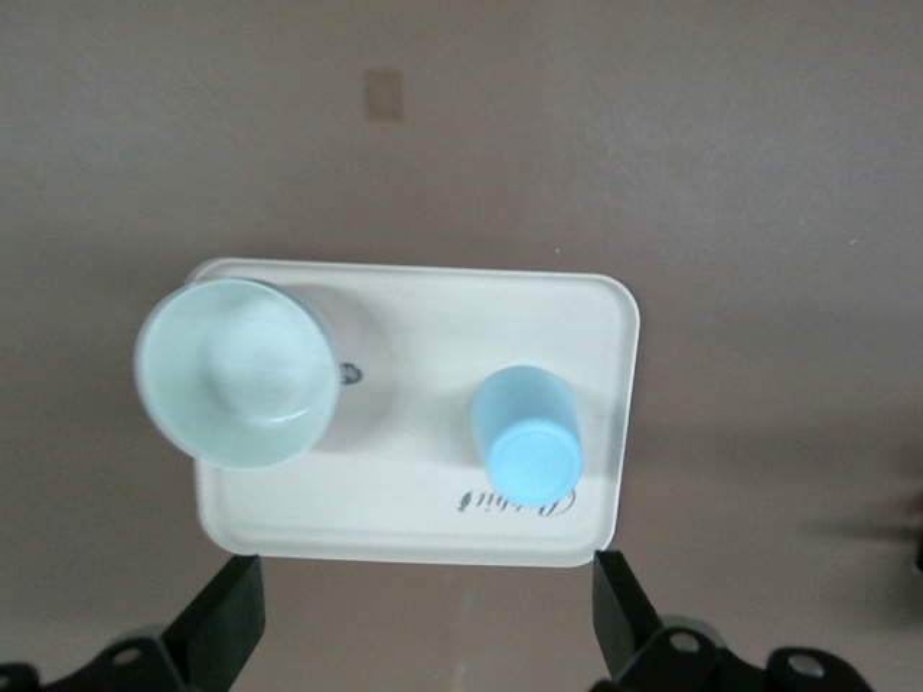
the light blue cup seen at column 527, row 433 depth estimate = 32cm
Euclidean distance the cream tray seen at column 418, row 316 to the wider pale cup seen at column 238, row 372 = 13cm
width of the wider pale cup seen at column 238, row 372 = 12cm
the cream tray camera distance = 38cm
